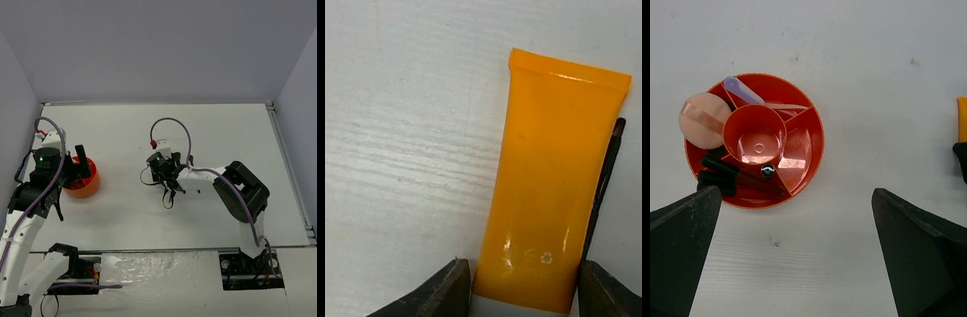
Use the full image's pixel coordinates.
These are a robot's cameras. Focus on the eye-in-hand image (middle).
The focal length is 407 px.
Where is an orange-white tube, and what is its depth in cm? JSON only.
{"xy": [546, 214], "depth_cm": 13.6}
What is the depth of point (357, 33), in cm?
15.1
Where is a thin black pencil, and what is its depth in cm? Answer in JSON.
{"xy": [602, 194], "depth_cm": 15.3}
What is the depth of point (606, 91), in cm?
13.9
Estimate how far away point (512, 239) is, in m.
0.14
